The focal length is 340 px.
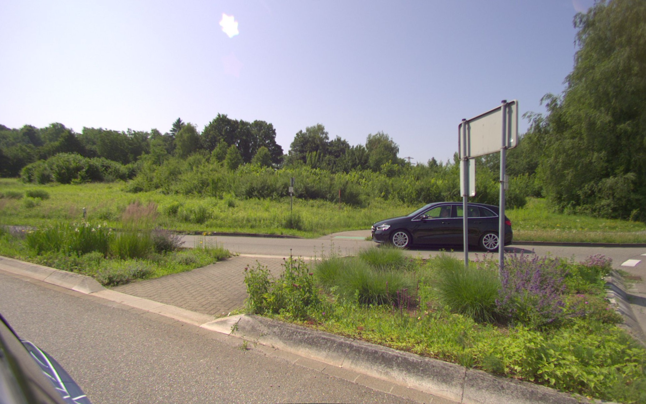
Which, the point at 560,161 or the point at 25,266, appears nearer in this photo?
the point at 25,266

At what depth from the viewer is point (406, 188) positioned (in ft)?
97.1

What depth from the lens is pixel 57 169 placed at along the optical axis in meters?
43.8

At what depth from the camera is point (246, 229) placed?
16.2 m

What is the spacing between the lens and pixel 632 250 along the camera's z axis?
423 inches

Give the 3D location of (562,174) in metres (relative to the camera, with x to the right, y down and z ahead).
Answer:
(20.81, -2.18, 28.53)

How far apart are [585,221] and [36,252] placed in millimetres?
28124

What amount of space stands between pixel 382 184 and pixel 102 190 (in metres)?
31.6

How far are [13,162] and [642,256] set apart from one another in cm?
10695

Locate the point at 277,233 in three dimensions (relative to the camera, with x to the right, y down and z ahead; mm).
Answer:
(-1765, 1387, 14507)

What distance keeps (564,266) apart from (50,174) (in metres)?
58.1

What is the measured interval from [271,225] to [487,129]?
12.2m

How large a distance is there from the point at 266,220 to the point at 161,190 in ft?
64.4

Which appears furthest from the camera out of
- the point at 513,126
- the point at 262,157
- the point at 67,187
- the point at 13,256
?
the point at 262,157

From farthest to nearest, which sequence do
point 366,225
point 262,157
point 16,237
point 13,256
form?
point 262,157
point 366,225
point 16,237
point 13,256

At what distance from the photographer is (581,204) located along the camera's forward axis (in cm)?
2620

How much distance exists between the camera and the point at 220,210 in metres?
20.7

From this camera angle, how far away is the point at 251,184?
28.0m

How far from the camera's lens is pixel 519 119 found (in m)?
5.44

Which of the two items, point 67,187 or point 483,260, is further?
point 67,187

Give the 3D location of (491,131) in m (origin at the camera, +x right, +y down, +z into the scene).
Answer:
(3.15, -1.22, 6.09)

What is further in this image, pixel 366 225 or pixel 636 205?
pixel 636 205

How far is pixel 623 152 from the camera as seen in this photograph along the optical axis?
2400 cm
